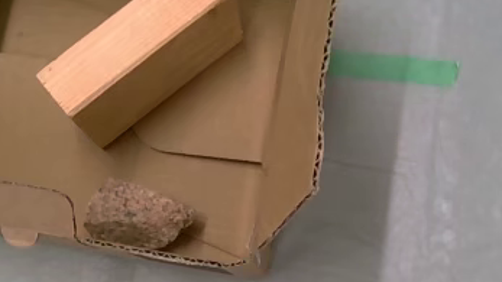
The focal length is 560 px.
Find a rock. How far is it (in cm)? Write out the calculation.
Position in the image: (126, 214)
Edges: (88, 204), (182, 228)
Size in the image = sqrt((182 - 88)^2 + (228 - 204)^2) = 97 px
Actual size ≈ 6.2 cm
Distance from the camera = focal length * actual size / size in the image = 560 * 6.2 / 97 = 35.8 cm
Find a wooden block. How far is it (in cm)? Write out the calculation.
Position in the image: (175, 28)
Edges: (119, 11), (177, 87)
Size in the image = sqrt((177 - 119)^2 + (87 - 11)^2) = 96 px
Actual size ≈ 6.1 cm
Distance from the camera = focal length * actual size / size in the image = 560 * 6.1 / 96 = 35.6 cm
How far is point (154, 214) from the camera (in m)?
0.351
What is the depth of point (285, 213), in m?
0.217
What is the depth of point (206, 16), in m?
0.337
